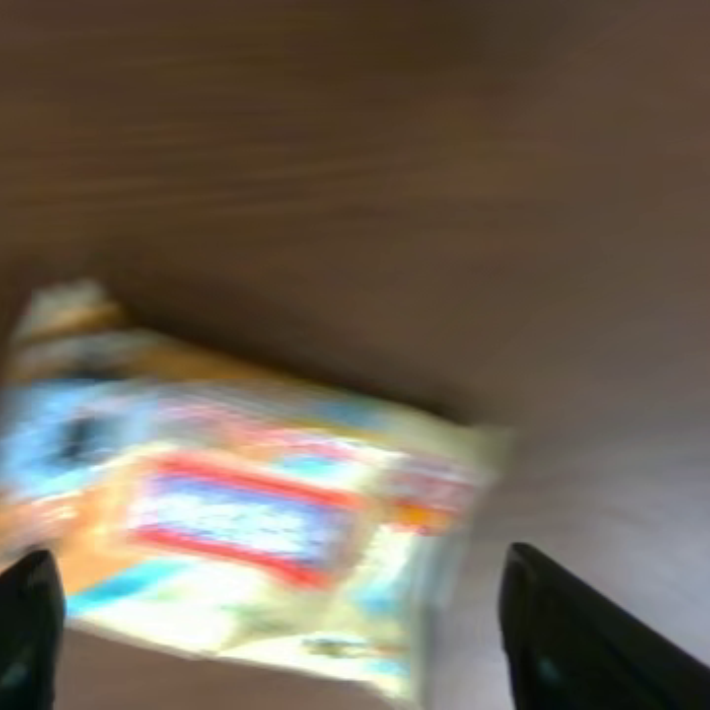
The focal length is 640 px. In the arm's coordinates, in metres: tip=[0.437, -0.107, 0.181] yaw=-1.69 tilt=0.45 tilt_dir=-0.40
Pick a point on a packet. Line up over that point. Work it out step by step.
Packet: at (241, 499)
Where the gripper would land: (231, 432)
Error right in the image ≈ 0.004 m
Error up in the image ≈ -0.028 m
Image right, in the arm's axes = (cos(yaw), sin(yaw)) = (cos(-1.69), sin(-1.69)) = (-0.119, -0.993)
Image up, in the arm's axes = (-sin(yaw), cos(yaw)) = (0.993, -0.119)
Move = error right × image right + error up × image up = 0.004 × (-0.119, -0.993) + (-0.028) × (0.993, -0.119) = (-0.028, -0.001) m
New position = tip + move = (0.437, -0.107) + (-0.028, -0.001) = (0.409, -0.108) m
Distance to move = √((-0.028)² + (-0.001)²) = 0.028 m
Already lined up (within 0.02 m)? 0.028 ≥ 0.02, so no
